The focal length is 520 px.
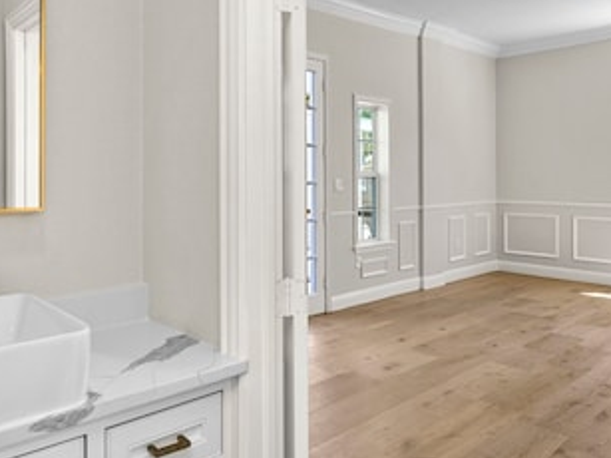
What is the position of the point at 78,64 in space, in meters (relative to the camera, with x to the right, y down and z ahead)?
(-0.68, -0.50, 1.43)

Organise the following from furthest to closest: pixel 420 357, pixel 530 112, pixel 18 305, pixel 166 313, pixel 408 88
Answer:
pixel 530 112, pixel 408 88, pixel 420 357, pixel 166 313, pixel 18 305

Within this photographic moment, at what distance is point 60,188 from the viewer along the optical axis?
1421mm

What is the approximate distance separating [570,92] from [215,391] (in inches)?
268

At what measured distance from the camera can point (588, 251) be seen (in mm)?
7072

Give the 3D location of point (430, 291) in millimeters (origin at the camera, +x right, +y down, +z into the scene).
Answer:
(1233, 632, 6133)

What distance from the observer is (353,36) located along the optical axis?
200 inches

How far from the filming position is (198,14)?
1.37 m

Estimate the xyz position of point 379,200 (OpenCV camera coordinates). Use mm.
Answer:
(676, -321, 5637)

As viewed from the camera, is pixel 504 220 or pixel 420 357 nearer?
pixel 420 357

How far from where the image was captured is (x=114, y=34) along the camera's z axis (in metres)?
1.50

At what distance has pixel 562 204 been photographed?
7163mm

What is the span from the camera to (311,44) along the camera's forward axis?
4.61 metres

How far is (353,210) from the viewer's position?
17.1 ft

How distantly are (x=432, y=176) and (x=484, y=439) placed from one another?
372 centimetres

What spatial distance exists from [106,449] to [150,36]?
3.85 feet

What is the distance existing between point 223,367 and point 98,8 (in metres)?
1.12

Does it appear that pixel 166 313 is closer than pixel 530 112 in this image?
Yes

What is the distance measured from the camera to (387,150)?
18.3 ft

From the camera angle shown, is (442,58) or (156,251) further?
(442,58)

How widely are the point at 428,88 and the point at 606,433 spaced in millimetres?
3898

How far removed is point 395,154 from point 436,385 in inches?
107

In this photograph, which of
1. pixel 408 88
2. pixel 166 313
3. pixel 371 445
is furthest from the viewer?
pixel 408 88
